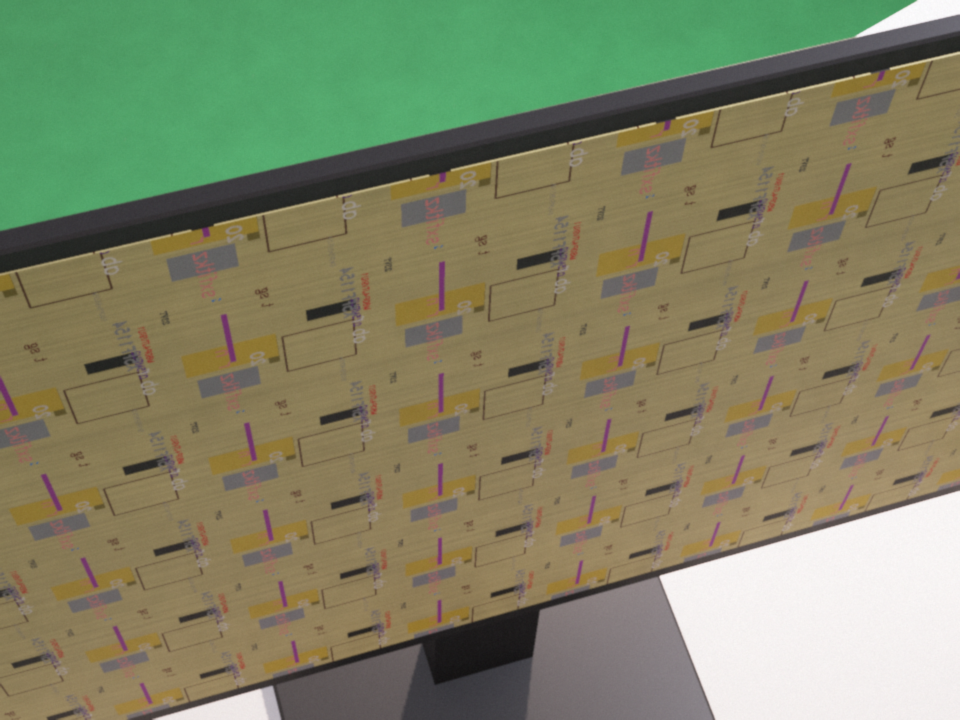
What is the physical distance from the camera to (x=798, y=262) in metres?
0.557

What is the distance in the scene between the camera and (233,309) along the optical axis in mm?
476

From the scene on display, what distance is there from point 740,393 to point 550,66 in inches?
62.69

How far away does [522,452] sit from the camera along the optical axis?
619 millimetres

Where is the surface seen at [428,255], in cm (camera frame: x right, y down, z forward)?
(-1.6, -3.2, 48.3)

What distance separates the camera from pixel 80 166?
81.33 inches

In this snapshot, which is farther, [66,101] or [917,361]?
[66,101]

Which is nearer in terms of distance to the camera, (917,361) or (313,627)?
(917,361)

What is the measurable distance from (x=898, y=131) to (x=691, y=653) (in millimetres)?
436

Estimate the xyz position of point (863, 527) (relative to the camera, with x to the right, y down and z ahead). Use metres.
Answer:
(0.219, 0.096, 0.915)

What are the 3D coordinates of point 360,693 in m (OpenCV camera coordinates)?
(-0.063, 0.177, 0.847)

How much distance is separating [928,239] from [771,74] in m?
0.141

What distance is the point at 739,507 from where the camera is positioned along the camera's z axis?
737mm

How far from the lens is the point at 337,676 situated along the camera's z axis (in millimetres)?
851

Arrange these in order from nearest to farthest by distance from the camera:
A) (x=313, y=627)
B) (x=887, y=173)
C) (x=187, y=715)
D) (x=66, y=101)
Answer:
1. (x=887, y=173)
2. (x=313, y=627)
3. (x=187, y=715)
4. (x=66, y=101)

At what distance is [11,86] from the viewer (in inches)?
83.88

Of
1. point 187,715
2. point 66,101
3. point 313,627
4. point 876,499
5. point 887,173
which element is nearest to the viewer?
point 887,173

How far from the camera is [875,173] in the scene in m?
0.522

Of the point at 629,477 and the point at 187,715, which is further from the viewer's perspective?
the point at 187,715

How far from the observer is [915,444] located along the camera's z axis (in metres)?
0.737

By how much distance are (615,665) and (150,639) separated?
291mm

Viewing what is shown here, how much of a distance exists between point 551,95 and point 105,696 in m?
1.553

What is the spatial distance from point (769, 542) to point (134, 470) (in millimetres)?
366
